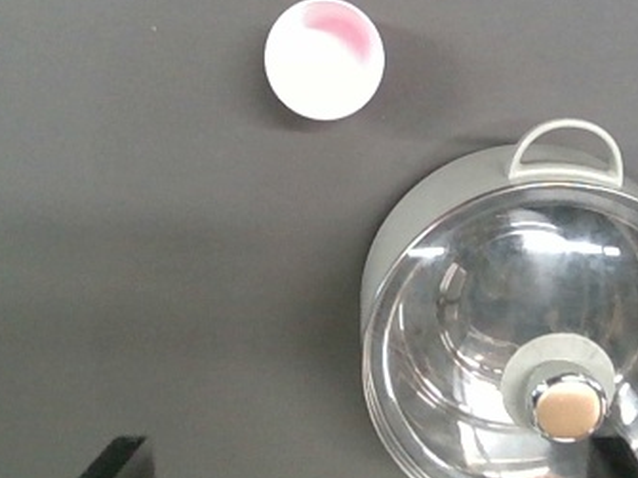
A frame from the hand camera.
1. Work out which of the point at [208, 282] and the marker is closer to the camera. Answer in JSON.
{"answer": null}
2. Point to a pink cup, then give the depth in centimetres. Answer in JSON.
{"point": [322, 58], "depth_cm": 51}
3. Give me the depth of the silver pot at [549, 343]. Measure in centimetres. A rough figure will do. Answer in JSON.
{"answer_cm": 42}
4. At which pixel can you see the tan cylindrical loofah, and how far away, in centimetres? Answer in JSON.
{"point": null, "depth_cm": null}
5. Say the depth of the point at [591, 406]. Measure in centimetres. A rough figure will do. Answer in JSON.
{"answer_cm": 41}
